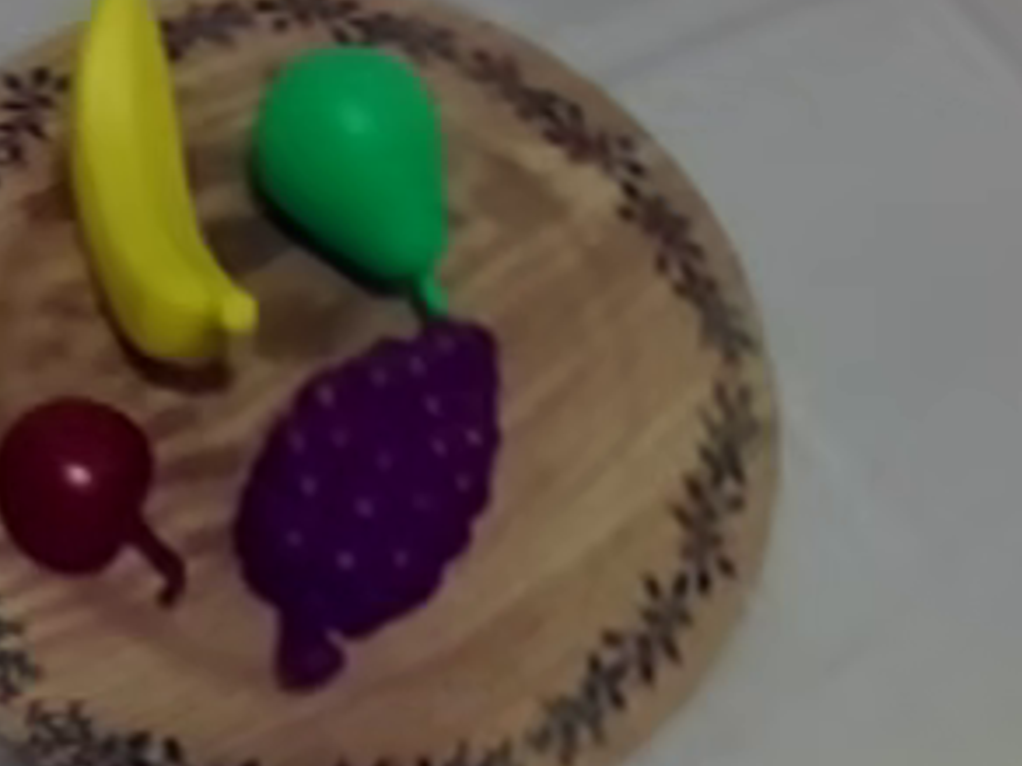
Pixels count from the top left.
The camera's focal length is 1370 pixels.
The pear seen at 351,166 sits 41.8 centimetres from the camera.
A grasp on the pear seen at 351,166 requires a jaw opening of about 6.4 centimetres.
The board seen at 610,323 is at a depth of 47.3 centimetres.
